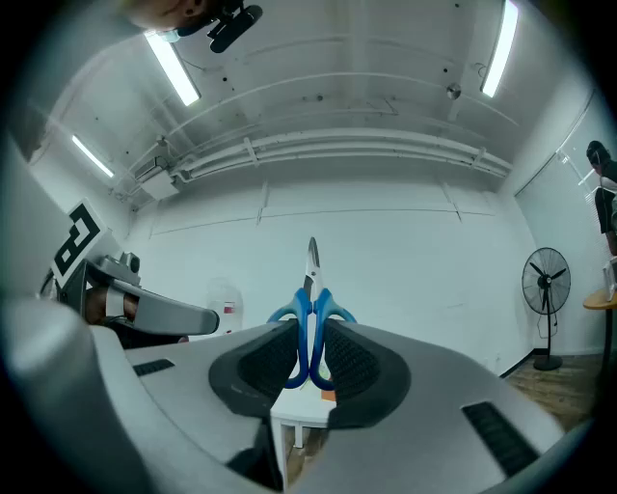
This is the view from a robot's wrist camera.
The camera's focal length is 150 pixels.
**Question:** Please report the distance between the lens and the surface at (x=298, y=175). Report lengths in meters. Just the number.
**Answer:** 1.880

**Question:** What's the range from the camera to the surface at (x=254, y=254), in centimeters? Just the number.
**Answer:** 144.5

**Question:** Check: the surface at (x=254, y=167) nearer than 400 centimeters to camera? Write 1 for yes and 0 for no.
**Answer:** 1

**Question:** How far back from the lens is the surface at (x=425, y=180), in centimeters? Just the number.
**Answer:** 160.5

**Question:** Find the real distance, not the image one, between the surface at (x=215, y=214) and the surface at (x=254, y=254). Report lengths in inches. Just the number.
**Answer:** 37.4

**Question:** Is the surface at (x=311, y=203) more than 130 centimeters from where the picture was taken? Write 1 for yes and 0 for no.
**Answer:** 1

